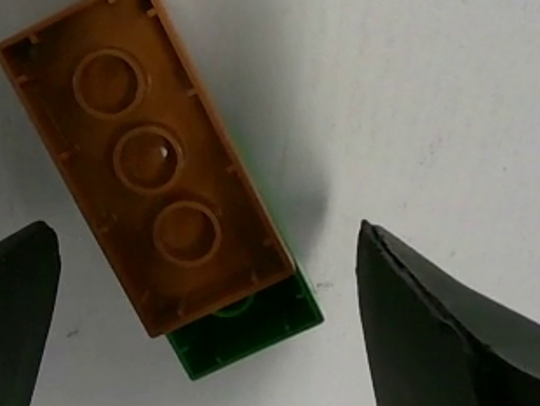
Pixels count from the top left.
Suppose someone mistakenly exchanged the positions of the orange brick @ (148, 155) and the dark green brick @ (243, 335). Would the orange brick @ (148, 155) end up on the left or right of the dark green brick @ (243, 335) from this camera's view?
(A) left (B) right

B

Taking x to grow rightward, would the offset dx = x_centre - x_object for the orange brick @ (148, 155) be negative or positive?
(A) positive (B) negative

A

